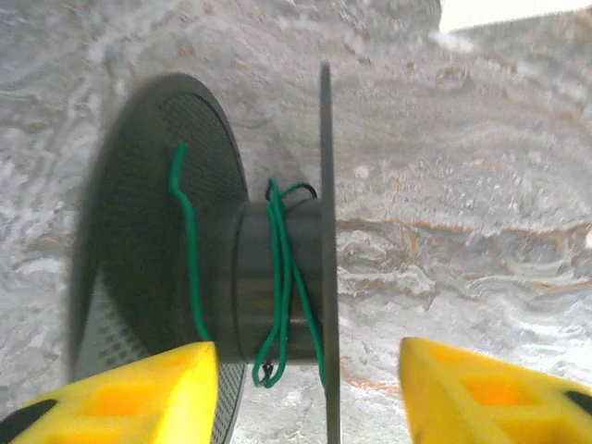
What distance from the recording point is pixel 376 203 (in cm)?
27.6

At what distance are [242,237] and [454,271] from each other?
0.186 meters

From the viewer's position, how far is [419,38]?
10.40 inches

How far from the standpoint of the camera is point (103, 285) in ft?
0.345

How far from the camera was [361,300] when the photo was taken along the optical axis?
282 mm

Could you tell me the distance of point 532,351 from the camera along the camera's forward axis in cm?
27.3

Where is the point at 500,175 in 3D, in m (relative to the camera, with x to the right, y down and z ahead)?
(0.148, -0.035, 0.266)

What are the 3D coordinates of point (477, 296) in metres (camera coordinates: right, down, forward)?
(0.134, 0.056, 0.274)

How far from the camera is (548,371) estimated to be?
273 millimetres

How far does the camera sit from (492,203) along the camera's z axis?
26.8 centimetres

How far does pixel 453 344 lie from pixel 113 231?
0.259m

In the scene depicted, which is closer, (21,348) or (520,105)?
(520,105)

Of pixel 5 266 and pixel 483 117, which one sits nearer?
pixel 483 117

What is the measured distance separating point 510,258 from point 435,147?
0.329 feet

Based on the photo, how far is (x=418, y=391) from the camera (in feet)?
0.260

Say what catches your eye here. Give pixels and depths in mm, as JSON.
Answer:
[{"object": "matt black plastic spool", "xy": [139, 213], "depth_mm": 124}]

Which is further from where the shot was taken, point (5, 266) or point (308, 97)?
point (5, 266)
